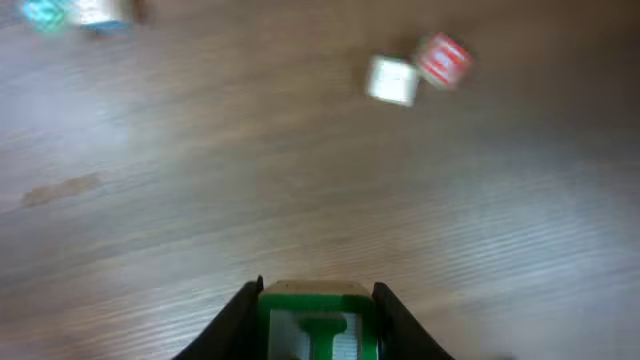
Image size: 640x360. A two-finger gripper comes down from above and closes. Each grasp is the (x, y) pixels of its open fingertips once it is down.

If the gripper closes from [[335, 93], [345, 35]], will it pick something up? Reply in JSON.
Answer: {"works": false, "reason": "misses"}

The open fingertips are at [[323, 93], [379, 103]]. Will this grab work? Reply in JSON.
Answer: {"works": false, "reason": "finger_hits_object"}

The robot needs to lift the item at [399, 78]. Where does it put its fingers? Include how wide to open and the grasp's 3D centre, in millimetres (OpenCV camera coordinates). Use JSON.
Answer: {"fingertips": [[360, 74], [417, 84]], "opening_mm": 53, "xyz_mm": [66, -91, 295]}

